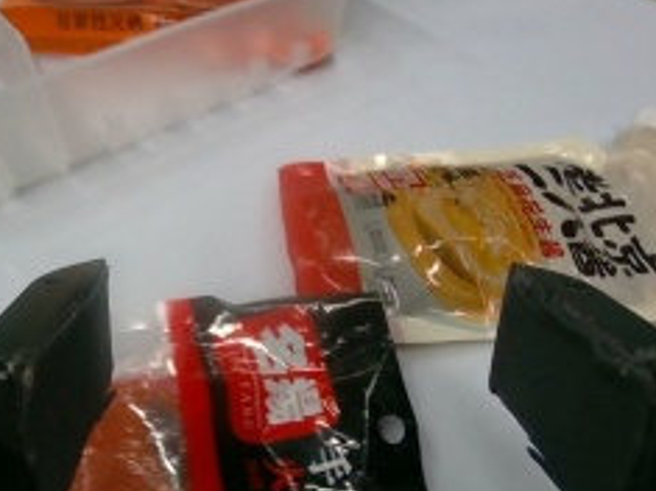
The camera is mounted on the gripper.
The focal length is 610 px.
1. What's the depth to the bin seen at (71,96), in inches? Reply in plain English.
The depth is 8.9 in.
2. What's the depth to the pouch seen at (503,227), in inches? Reply in plain English.
The depth is 8.7 in.
3. What's the depth to point (255,230), in inches? Reply in plain English.
The depth is 9.4 in.
4. What's the depth to point (378,439), in inches? Reply in plain English.
The depth is 6.6 in.
5. What's the depth to point (227,308), in inches? Reply in plain English.
The depth is 7.6 in.
6. What's the depth to point (82,319), in inches? Reply in plain English.
The depth is 3.0 in.
